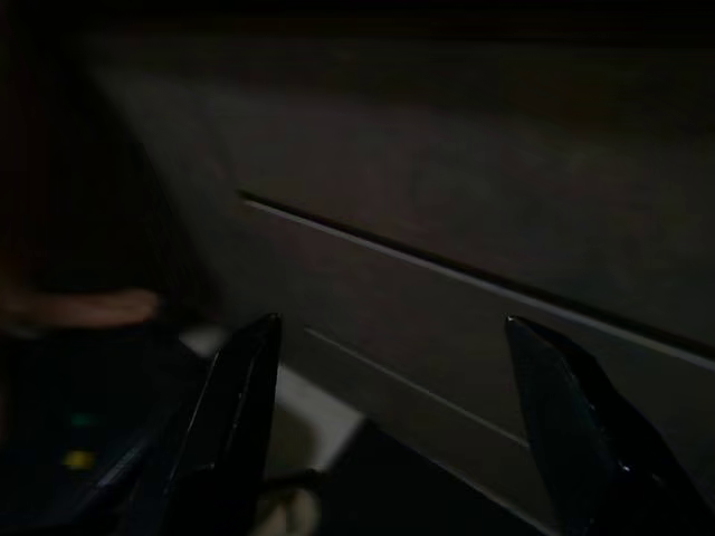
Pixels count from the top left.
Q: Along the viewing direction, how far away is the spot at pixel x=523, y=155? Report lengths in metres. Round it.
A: 0.26 m.
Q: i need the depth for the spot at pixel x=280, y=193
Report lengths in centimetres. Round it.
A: 47 cm.
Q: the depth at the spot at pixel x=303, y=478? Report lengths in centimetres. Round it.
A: 83 cm.
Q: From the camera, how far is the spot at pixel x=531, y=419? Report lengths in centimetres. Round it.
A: 10 cm.
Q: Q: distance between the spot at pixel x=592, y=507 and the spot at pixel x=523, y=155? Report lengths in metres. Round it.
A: 0.23 m.
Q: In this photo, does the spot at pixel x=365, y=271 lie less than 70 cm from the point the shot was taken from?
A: Yes.
